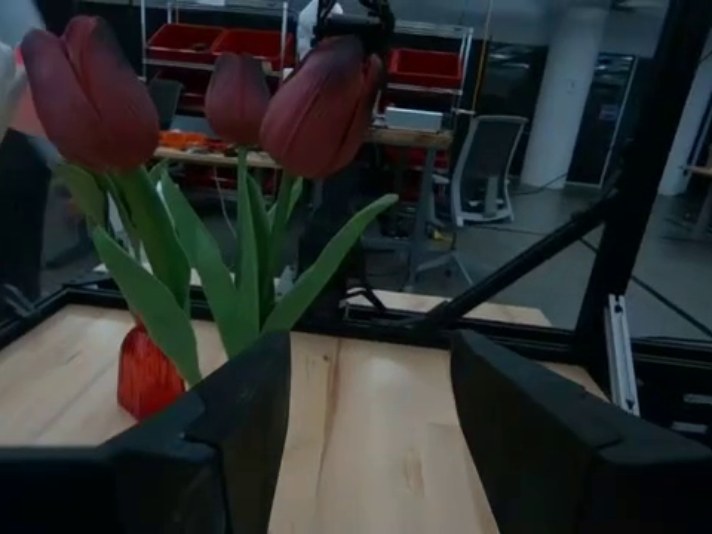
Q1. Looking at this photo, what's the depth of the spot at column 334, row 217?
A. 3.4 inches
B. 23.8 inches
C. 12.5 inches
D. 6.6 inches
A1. B

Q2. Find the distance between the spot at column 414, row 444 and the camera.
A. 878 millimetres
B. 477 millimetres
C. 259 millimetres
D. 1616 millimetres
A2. B

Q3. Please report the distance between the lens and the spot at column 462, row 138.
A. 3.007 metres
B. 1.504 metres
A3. A

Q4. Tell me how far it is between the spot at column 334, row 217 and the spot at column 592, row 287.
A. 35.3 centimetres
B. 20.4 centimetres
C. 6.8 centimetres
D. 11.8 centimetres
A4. A

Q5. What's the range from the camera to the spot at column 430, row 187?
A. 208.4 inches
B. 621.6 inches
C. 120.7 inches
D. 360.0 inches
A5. C

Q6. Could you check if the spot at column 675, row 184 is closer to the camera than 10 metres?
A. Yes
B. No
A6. A

